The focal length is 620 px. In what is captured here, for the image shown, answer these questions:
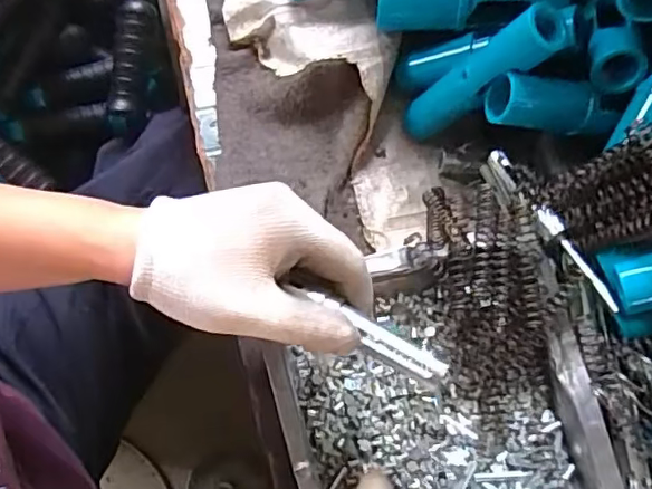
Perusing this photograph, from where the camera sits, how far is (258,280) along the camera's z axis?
11.38 inches

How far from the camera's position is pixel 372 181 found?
0.45 meters

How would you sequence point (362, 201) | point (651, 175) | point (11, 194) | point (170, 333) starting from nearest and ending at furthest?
point (11, 194)
point (651, 175)
point (362, 201)
point (170, 333)

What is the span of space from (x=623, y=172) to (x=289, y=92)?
221 millimetres

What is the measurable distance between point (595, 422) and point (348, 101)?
0.867ft

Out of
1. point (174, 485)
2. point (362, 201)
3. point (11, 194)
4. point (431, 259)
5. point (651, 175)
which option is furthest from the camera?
point (174, 485)

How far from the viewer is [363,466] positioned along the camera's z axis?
375mm

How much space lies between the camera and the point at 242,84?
47.0cm

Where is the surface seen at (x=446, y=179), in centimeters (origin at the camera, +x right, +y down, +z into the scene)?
(8.3, -4.5, 46.0)

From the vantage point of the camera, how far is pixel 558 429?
385 mm

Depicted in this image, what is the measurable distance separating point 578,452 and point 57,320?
0.41 metres

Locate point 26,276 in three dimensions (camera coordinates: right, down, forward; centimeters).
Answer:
(-16.1, 1.7, 31.6)

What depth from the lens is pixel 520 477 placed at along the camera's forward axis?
0.37m

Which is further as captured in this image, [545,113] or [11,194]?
[545,113]

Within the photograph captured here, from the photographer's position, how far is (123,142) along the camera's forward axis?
569 millimetres

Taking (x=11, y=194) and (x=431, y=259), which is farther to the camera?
(x=431, y=259)

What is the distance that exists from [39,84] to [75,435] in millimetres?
332

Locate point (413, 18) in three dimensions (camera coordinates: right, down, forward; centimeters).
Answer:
(5.6, -15.0, 44.5)

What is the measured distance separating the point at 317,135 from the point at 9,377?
323mm

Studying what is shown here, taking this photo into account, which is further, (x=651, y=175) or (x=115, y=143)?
(x=115, y=143)

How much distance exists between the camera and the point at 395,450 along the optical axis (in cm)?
38.0

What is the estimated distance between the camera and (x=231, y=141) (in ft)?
1.49

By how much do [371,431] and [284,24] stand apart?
28.6 centimetres
